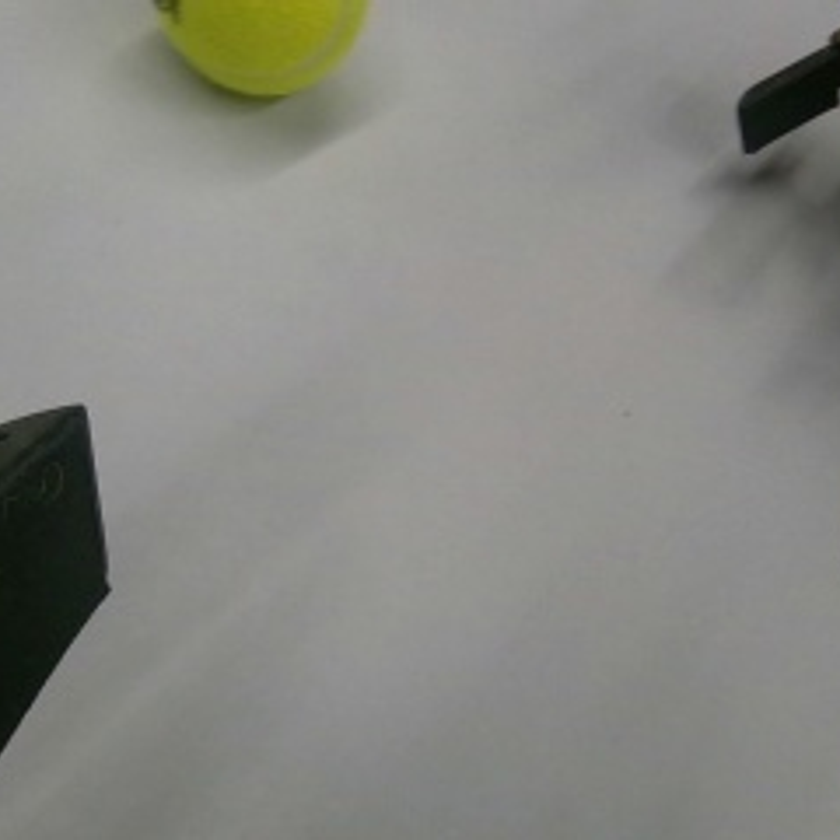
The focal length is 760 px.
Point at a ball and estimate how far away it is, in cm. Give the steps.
Position in the image: (260, 40)
Edge pixels: (176, 49), (348, 49)
Span in pixels = 348 - 176 = 172 px
Physical span ≈ 5.1 cm
Depth = focal length * physical span / span in pixels = 760 * 5.1 / 172 = 22.5 cm
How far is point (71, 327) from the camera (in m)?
0.198
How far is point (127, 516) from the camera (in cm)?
18.1
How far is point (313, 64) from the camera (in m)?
0.224
